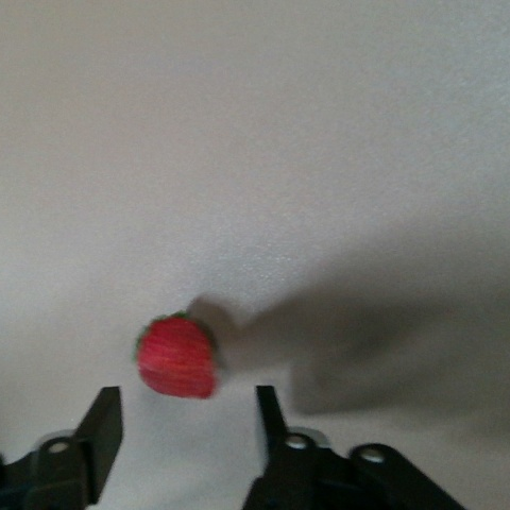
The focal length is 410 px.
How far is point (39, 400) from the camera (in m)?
0.241
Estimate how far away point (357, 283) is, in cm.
13.6
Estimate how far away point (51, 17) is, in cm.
18.3
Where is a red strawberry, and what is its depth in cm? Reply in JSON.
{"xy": [175, 363], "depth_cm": 16.7}
